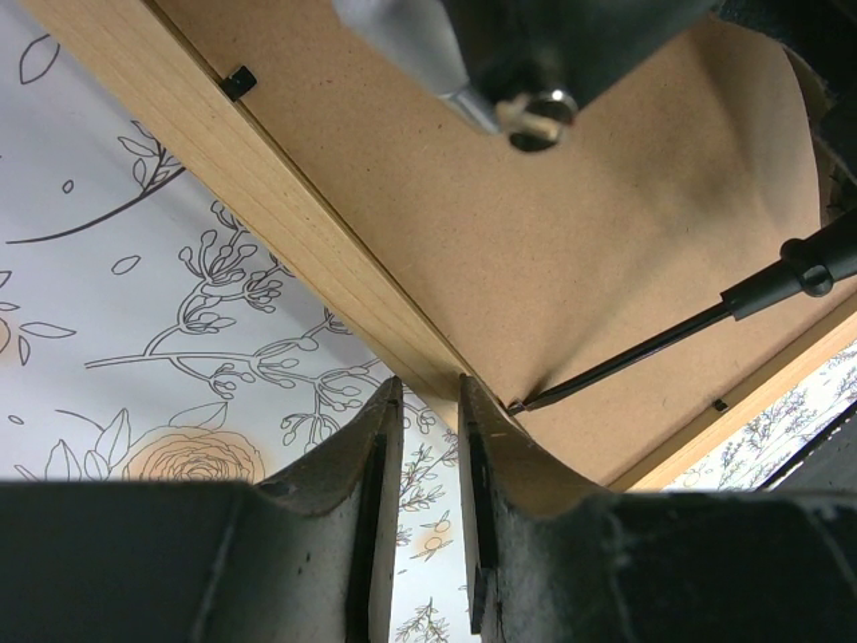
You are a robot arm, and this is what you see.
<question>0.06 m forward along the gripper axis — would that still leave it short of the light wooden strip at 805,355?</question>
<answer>no</answer>
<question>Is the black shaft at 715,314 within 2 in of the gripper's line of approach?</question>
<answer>no</answer>
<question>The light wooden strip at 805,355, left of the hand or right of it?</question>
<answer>right</answer>
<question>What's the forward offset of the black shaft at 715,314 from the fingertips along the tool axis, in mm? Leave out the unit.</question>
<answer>11</answer>
